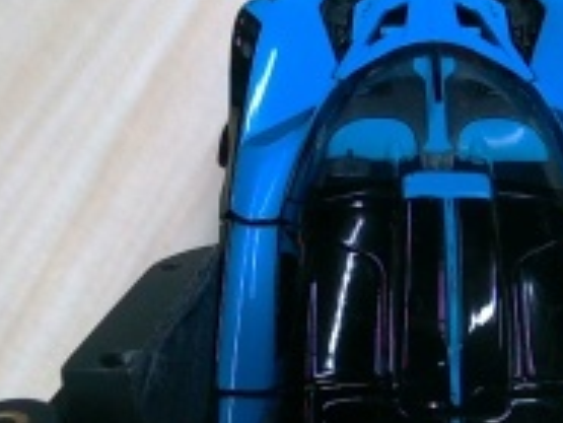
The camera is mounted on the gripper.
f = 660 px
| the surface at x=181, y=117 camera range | 14.7 cm |
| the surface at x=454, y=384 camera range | 7.1 cm |
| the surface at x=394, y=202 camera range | 8.1 cm |
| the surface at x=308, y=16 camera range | 10.1 cm |
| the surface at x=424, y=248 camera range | 7.7 cm |
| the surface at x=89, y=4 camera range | 16.5 cm |
